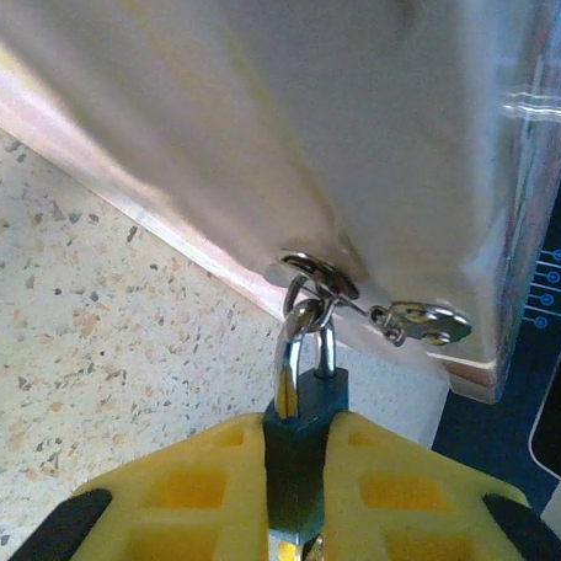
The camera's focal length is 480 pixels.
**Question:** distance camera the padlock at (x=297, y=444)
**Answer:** 82 mm

